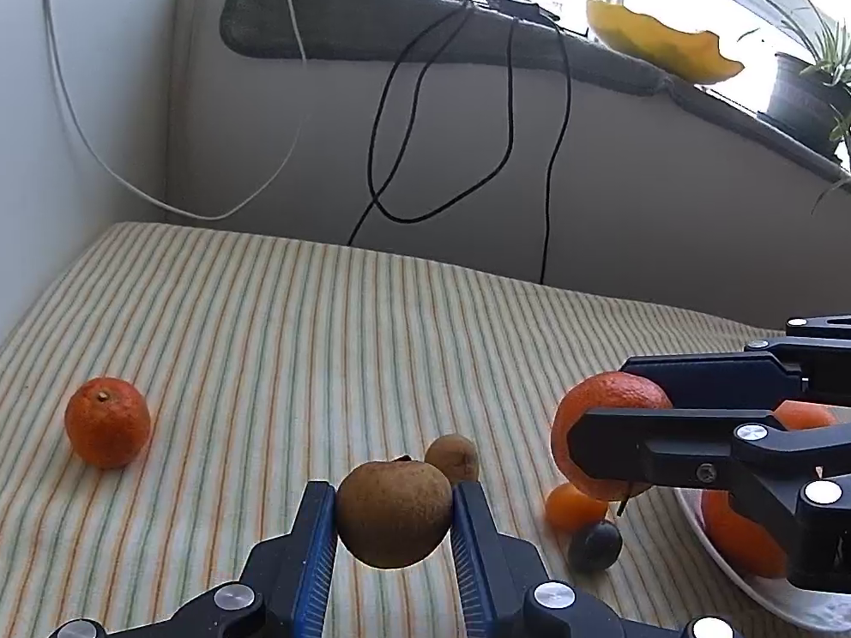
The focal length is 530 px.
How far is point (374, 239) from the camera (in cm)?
49.7
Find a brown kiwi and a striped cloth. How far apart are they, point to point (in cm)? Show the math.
Brown kiwi: pixel (394, 514), depth ≈ 10.6 cm
Striped cloth: pixel (233, 358), depth ≈ 26.8 cm
Offset across the image ≈ 9.0 cm
Depth offset = 26.8 − 10.6 = 16.2 cm
Straight-line distance = √(offset across the image² + depth offset²) = √(9.0² + 16.2²) = 18.5 cm
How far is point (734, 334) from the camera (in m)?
0.417
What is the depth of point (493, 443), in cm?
25.8
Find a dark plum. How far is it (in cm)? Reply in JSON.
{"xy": [595, 546], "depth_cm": 19.6}
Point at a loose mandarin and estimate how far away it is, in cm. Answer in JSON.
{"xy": [106, 422], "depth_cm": 18.9}
